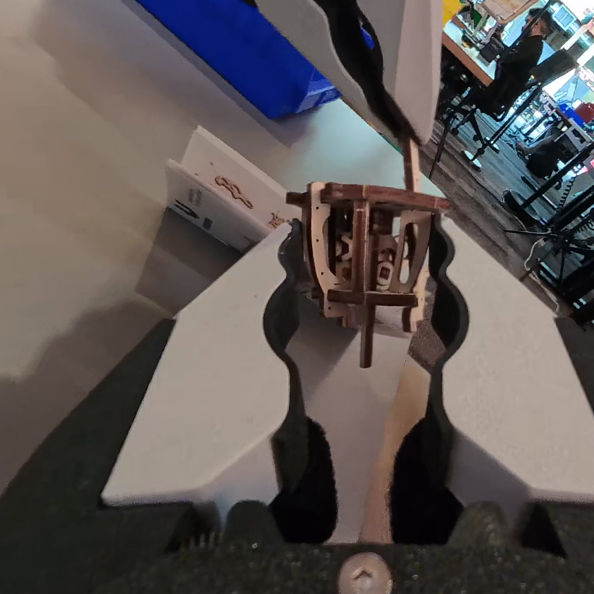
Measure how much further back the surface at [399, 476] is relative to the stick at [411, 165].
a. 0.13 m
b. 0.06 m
a
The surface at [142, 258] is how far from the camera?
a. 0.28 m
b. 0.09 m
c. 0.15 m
a
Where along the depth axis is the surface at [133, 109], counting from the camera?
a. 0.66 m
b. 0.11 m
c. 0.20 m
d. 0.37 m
d
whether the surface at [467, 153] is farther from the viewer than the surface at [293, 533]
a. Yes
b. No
a
